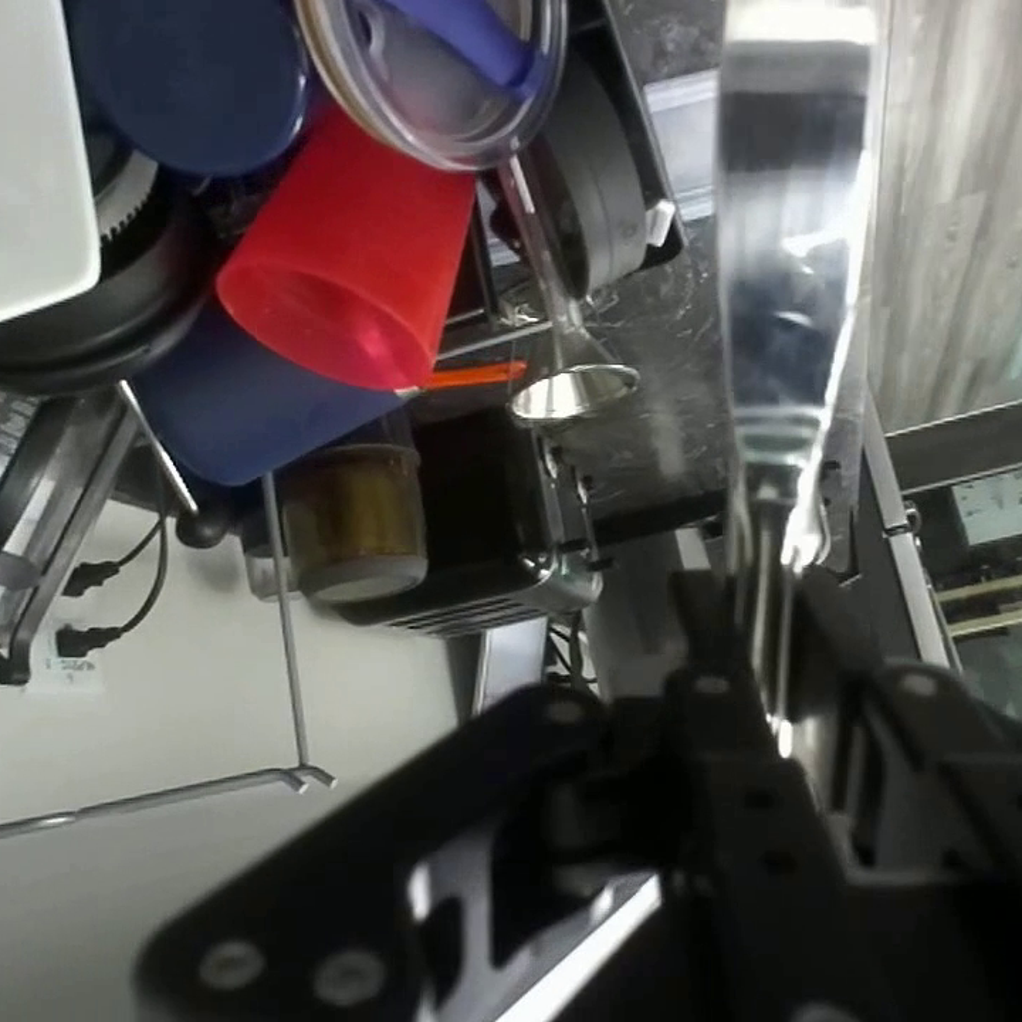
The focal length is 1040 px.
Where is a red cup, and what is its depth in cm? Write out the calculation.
Pixel: (338, 271)
Opposite edges: (261, 209), (449, 302)
Span in pixels = √((449 - 261)² + (302 - 209)²) = 210 px
Real span ≈ 6.7 cm
Depth = focal length × real span / span in pixels = 1040 × 6.7 / 210 = 33.2 cm
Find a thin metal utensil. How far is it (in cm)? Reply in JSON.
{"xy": [798, 58], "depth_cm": 13.9}
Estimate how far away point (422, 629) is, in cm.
113.7
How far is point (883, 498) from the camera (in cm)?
336.3
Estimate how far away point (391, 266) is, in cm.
33.4
